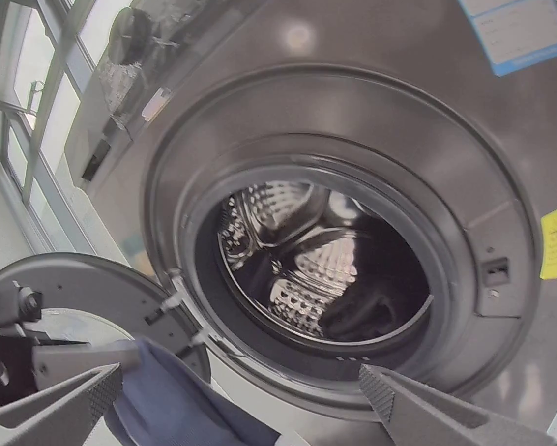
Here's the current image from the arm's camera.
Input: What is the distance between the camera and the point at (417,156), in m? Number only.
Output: 0.166
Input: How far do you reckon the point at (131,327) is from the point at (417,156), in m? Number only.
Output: 0.395
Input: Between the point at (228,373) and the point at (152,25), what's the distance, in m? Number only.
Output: 0.519
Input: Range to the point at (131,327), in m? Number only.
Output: 0.314
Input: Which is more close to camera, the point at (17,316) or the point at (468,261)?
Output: point at (17,316)
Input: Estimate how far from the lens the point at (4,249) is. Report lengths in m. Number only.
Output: 2.170
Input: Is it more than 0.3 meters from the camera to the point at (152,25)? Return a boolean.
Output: False
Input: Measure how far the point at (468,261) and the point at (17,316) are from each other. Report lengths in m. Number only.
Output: 0.336
